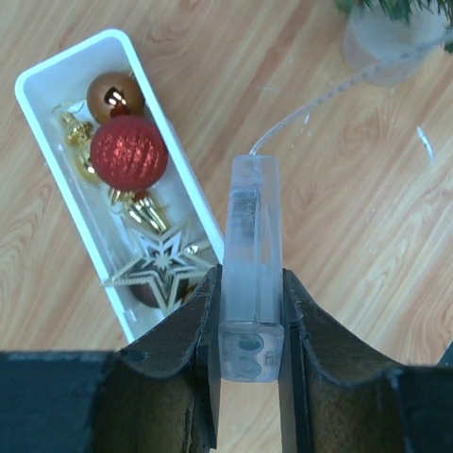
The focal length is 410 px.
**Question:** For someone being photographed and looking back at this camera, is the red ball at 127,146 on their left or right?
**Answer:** right

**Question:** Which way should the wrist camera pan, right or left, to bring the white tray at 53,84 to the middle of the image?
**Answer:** left

